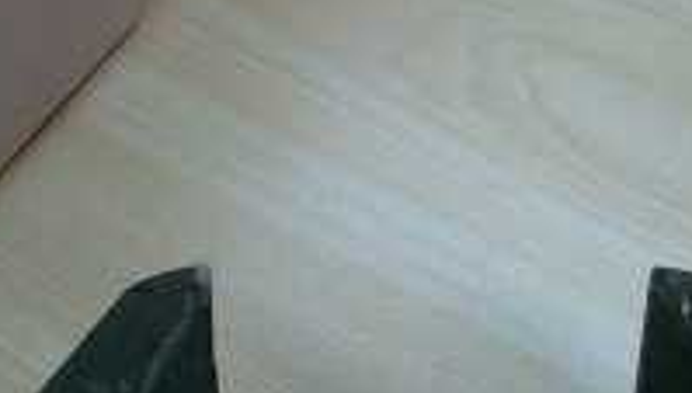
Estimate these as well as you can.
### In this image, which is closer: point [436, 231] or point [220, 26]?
Point [436, 231]

